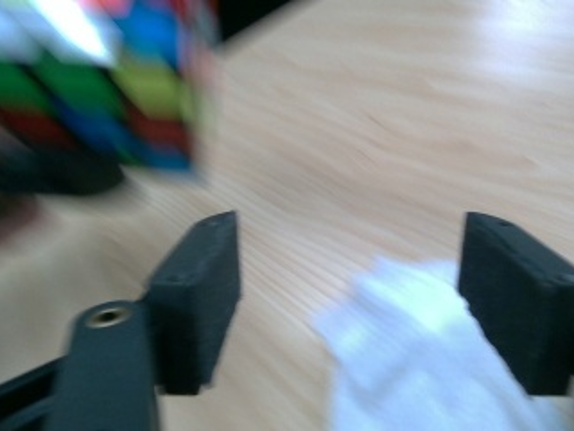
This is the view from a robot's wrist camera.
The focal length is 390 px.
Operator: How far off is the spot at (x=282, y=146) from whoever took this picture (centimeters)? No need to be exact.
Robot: roughly 33 cm
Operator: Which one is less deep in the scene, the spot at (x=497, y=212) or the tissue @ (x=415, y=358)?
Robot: the tissue @ (x=415, y=358)
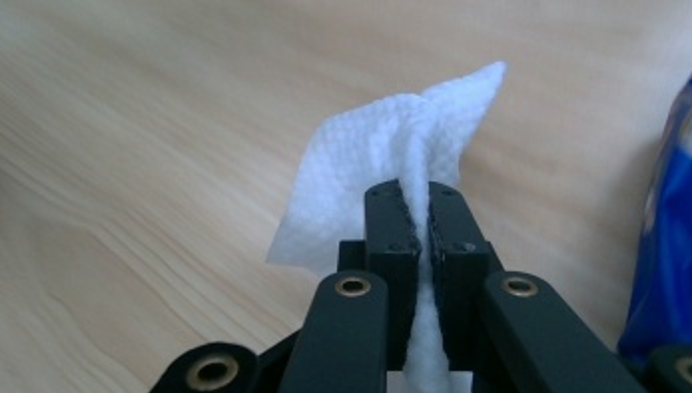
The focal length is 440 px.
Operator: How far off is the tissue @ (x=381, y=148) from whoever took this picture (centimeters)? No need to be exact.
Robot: roughly 14 cm
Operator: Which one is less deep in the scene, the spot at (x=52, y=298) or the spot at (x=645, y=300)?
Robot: the spot at (x=645, y=300)
